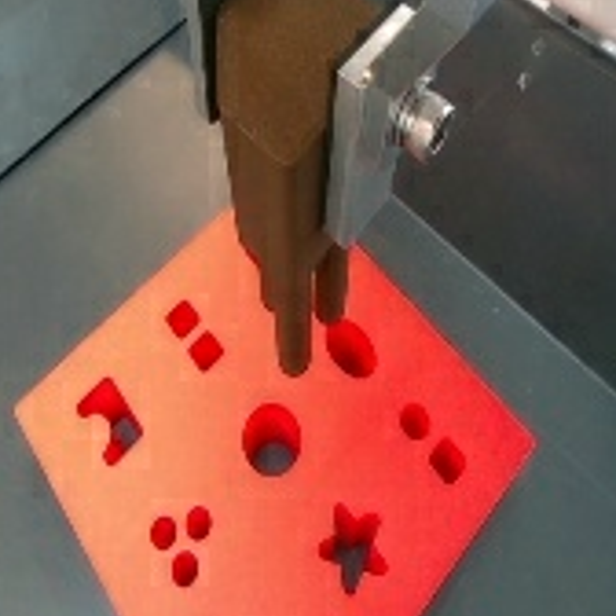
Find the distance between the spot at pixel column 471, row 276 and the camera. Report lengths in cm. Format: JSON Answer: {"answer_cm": 45.4}
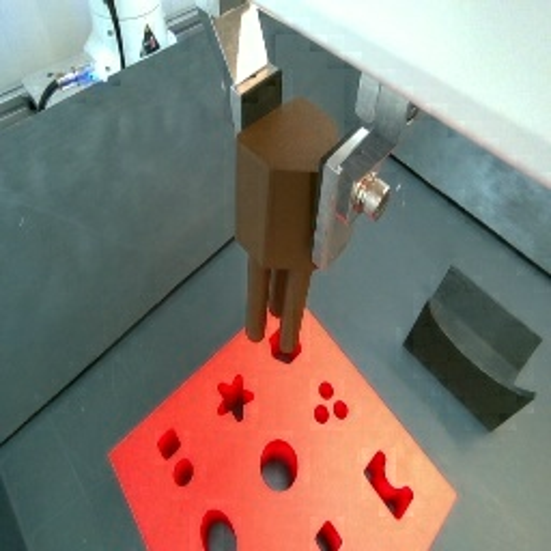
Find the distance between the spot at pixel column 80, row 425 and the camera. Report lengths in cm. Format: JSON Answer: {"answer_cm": 36.4}
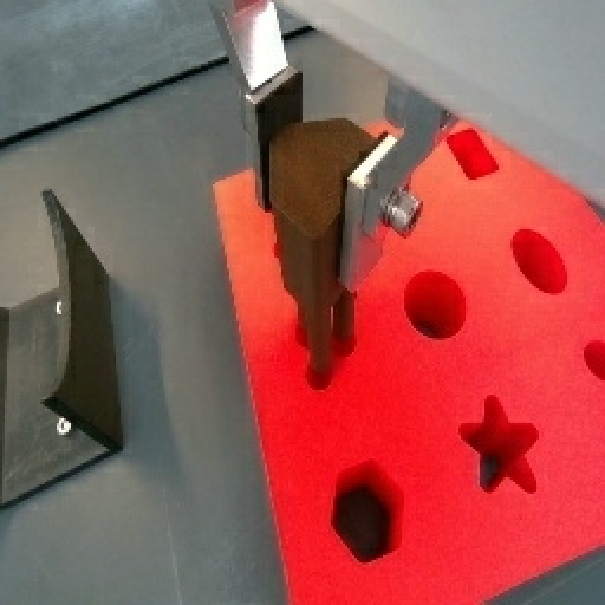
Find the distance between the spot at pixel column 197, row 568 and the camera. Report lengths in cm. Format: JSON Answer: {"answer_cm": 21.1}
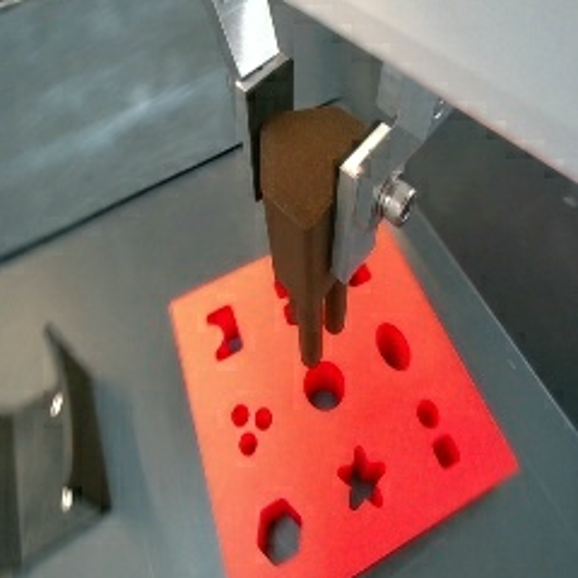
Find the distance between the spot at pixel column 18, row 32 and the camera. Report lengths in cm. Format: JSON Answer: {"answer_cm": 44.6}
